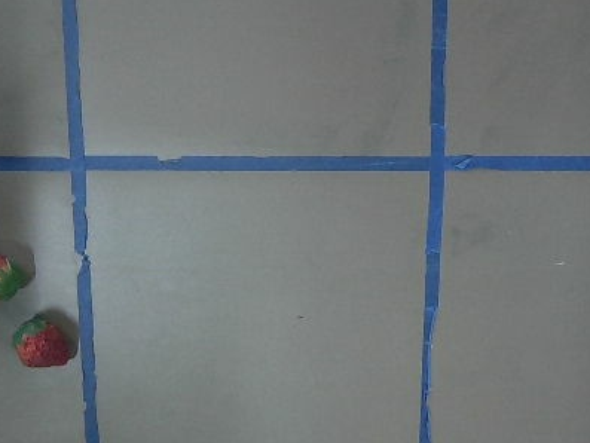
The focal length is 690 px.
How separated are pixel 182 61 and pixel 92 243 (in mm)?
139

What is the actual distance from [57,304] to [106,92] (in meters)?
0.151

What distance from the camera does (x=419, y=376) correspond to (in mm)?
489

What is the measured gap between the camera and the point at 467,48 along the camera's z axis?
0.454 meters

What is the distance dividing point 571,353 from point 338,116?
236 millimetres

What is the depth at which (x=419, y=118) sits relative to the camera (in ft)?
1.516

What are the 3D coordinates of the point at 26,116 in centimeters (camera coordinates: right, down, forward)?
(-18.0, -7.0, 47.5)

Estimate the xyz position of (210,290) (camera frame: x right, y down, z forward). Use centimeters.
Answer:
(-5.9, 4.8, 48.7)

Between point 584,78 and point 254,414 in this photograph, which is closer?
point 584,78

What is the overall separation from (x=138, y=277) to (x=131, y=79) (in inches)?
5.30

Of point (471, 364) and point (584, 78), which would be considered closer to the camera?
point (584, 78)

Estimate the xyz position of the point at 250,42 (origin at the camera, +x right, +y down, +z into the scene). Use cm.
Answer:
(-2.9, -11.8, 46.1)

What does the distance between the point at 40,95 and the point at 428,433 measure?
358 mm

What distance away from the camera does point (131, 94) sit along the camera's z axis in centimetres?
46.9

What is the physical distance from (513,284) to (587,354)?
7.6 cm

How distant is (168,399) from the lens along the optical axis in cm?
50.0

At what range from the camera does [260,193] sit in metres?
0.475

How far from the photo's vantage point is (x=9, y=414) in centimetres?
50.8

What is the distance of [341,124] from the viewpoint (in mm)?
465

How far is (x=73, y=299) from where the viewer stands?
0.492 metres
